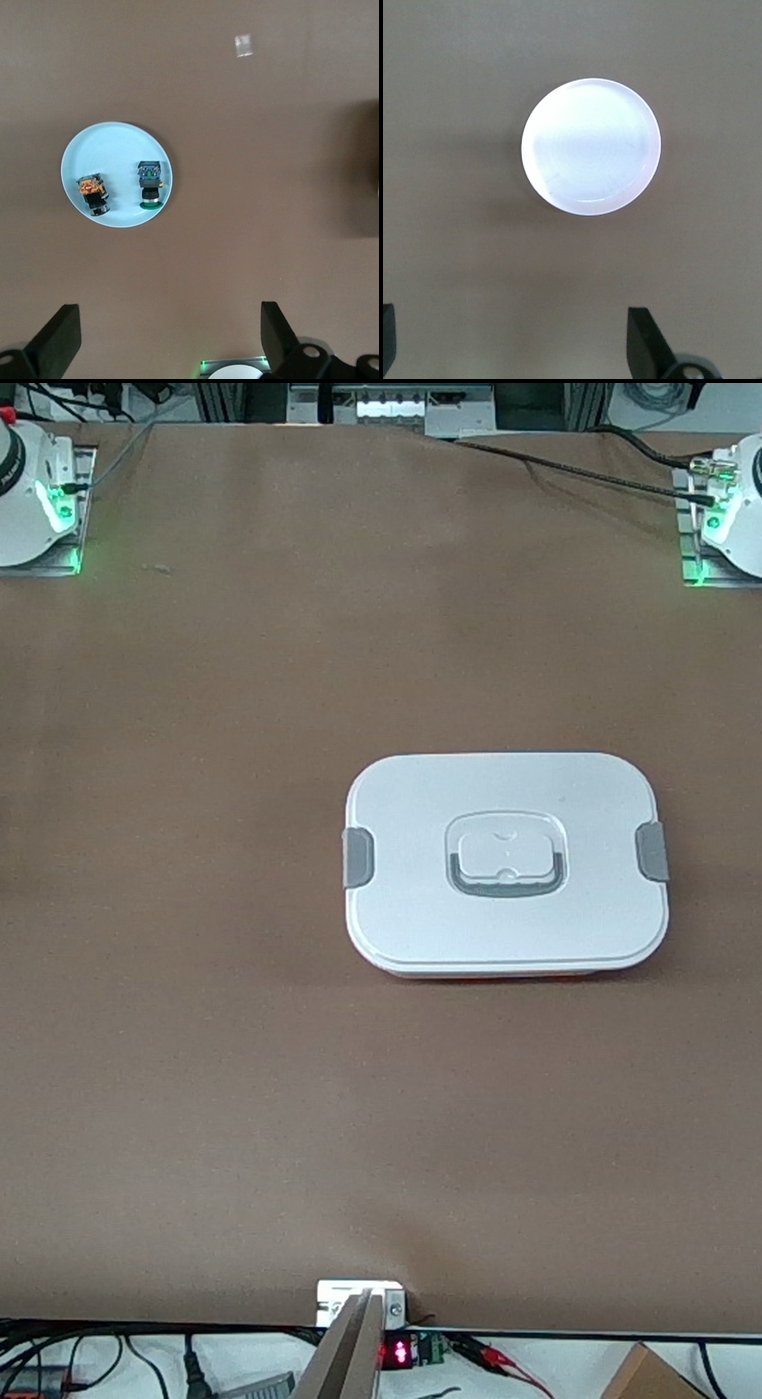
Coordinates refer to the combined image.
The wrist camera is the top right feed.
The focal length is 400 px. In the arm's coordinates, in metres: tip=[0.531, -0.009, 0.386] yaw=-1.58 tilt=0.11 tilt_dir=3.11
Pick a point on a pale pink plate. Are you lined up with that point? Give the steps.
Pale pink plate: pixel (590, 147)
Spot straight below the gripper: (530, 153)
Error right in the image ≈ 0.083 m
Error up in the image ≈ 0.006 m
Image right, in the arm's axes = (cos(yaw), sin(yaw)) = (cos(-1.58), sin(-1.58)) = (-0.009, -1.000)
Image up, in the arm's axes = (-sin(yaw), cos(yaw)) = (1.000, -0.009)
Move = error right × image right + error up × image up = 0.083 × (-0.009, -1.000) + 0.006 × (1.000, -0.009) = (0.005, -0.083) m
Goal = tip + move = (0.531, -0.009) + (0.005, -0.083) = (0.536, -0.092) m
Length of the move = √(0.005² + (-0.083)²) = 0.083 m
Lined up (within 0.02 m)? 0.083 ≥ 0.02, so no
